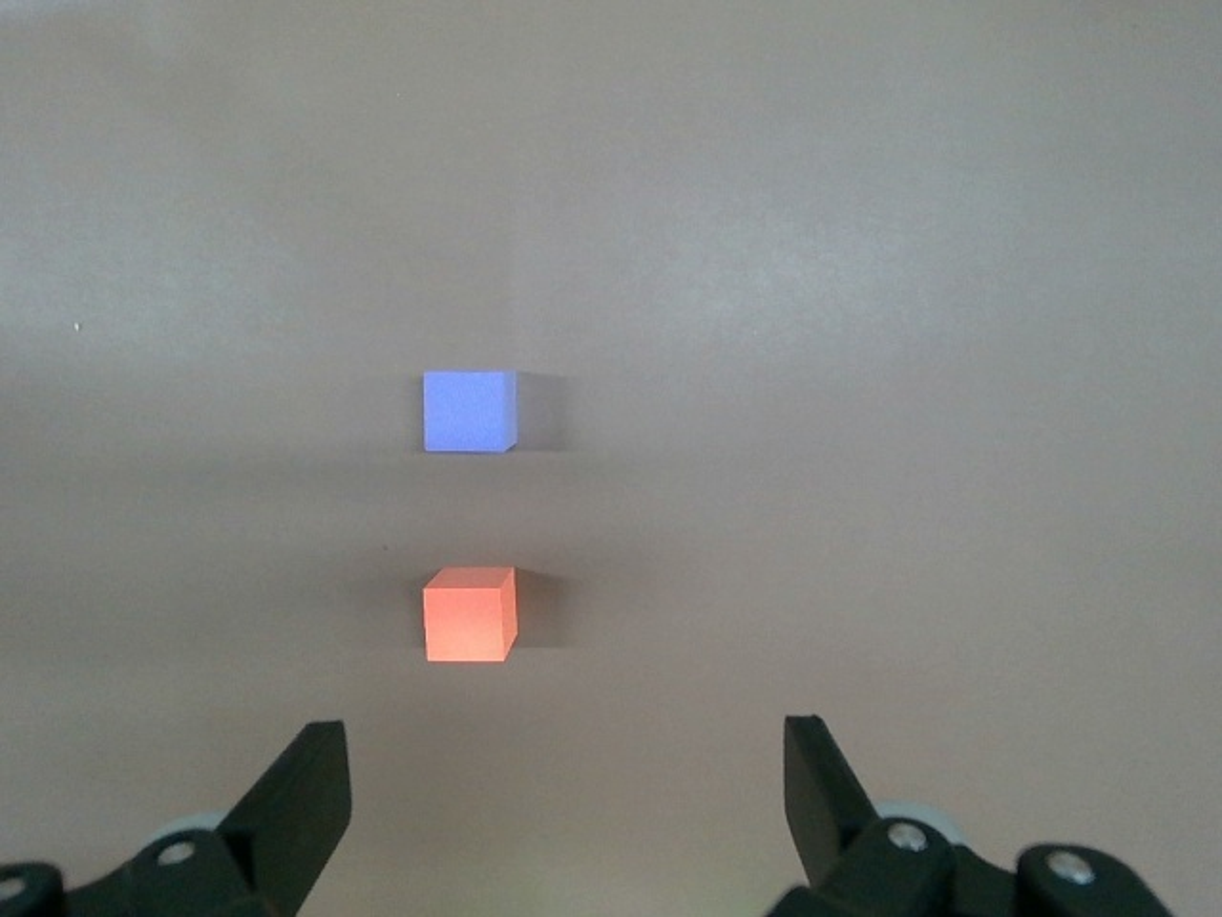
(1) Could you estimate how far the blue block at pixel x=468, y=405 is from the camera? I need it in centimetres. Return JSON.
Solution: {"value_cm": 55.0}
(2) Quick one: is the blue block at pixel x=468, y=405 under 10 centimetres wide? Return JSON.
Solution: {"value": true}
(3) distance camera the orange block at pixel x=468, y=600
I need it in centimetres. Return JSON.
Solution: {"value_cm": 57.6}
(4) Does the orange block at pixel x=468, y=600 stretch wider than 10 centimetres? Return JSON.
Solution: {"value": false}
